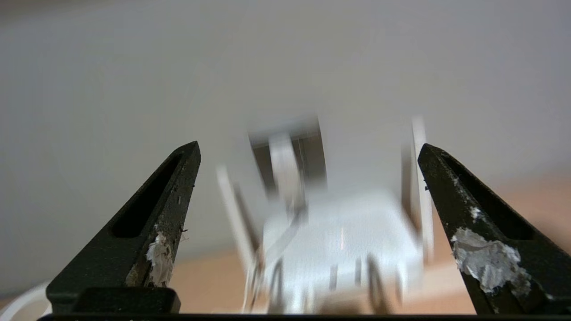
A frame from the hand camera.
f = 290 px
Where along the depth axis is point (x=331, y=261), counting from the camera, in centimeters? Roughly 39.9 cm.
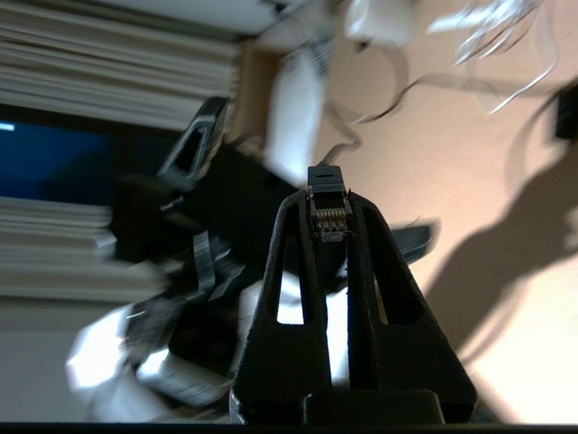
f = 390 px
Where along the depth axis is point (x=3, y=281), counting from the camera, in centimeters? Roughly 267.5 cm.
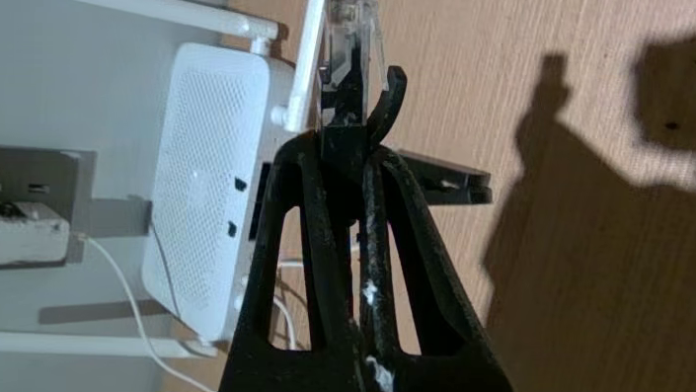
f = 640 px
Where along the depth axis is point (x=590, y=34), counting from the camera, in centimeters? Roughly 30.7 cm.
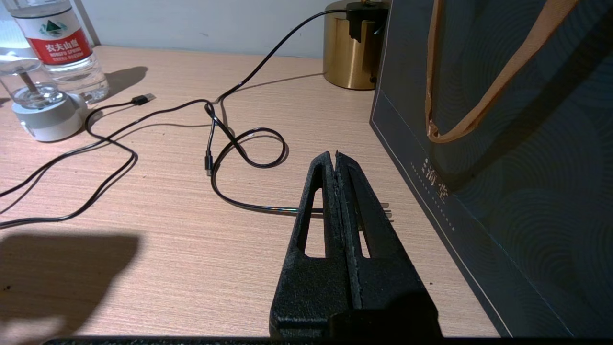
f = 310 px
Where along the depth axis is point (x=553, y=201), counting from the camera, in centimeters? Roughly 17.6 cm.
